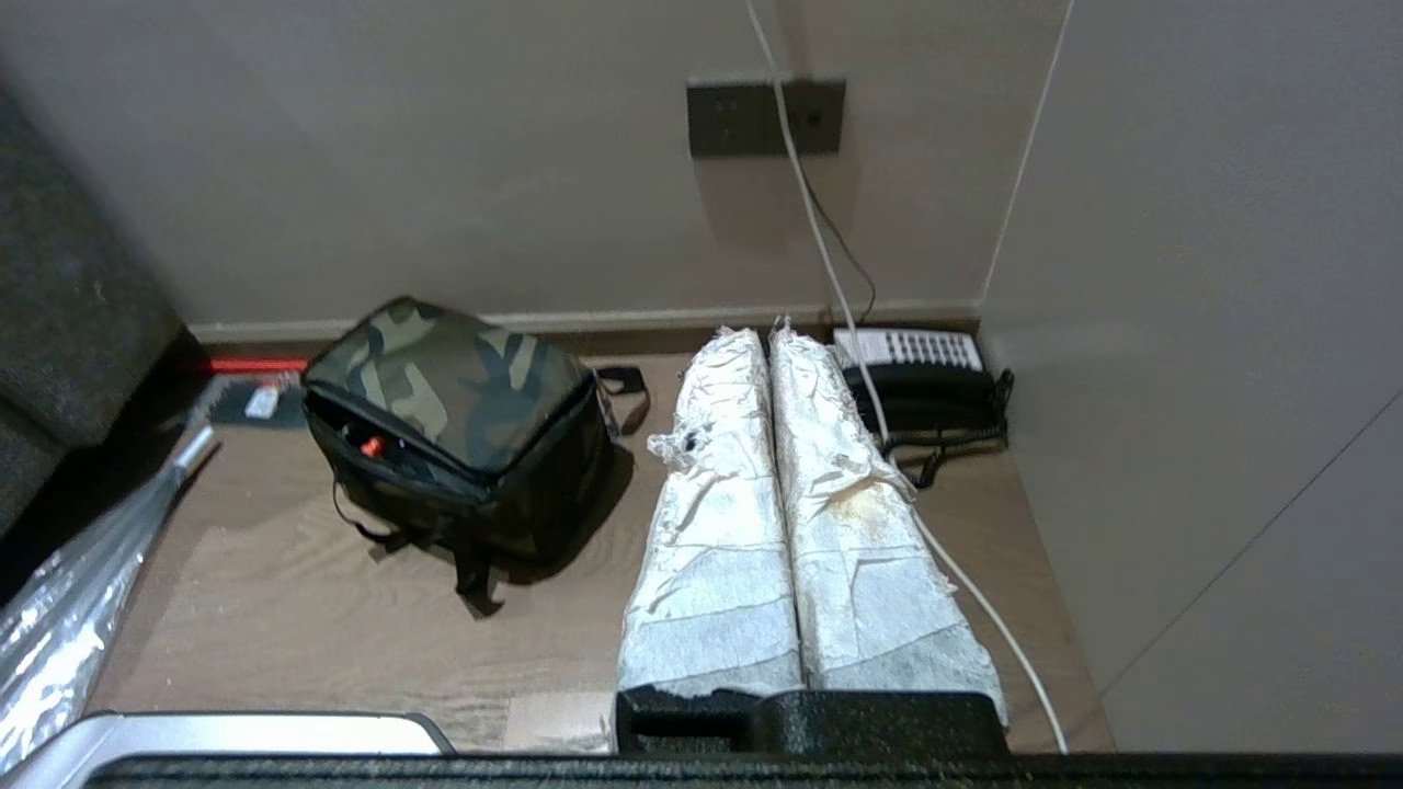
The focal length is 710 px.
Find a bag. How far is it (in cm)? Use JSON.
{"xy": [455, 410], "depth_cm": 77.2}
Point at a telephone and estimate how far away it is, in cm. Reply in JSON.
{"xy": [926, 374], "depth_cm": 91.3}
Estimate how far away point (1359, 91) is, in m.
0.40
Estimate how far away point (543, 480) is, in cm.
75.9
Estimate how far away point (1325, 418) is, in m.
0.42
